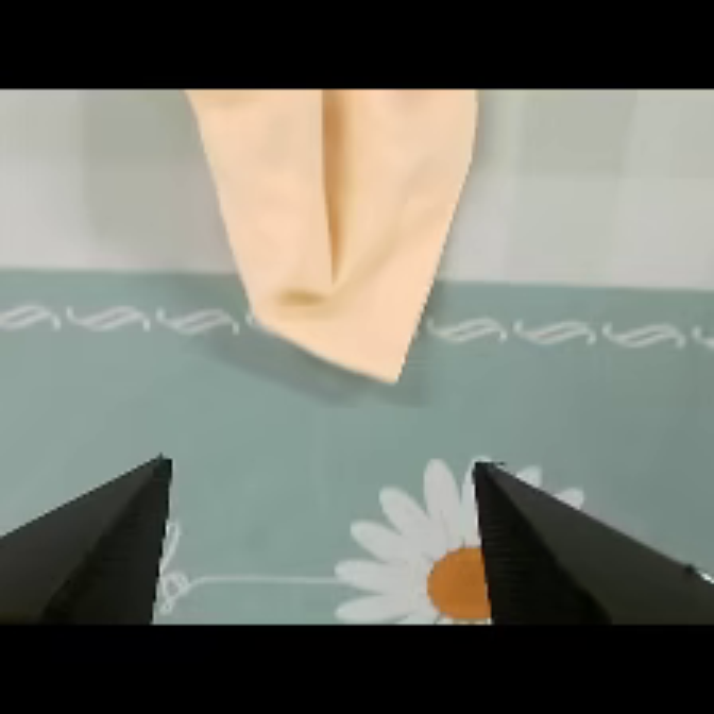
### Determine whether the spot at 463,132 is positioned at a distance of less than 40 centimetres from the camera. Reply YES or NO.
YES

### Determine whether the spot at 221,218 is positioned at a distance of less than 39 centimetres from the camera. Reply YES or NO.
YES

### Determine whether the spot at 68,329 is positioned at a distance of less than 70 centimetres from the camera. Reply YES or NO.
YES

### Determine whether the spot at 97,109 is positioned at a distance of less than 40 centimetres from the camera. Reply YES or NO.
YES

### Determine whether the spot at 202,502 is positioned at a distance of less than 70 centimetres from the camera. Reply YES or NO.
YES

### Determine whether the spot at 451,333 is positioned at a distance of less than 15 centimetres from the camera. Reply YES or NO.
NO

